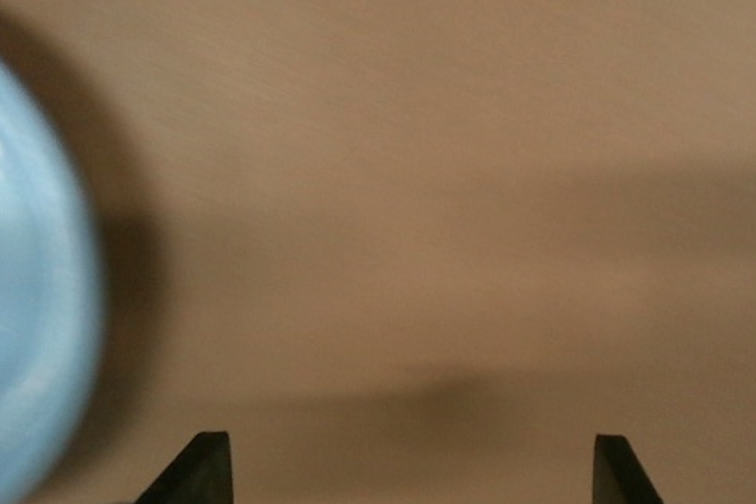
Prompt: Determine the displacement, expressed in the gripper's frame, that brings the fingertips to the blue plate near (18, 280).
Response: Left 141 mm, then up 42 mm, then forward 55 mm

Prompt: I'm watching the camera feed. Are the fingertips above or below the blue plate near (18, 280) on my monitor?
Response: Below

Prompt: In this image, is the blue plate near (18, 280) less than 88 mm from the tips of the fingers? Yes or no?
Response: No

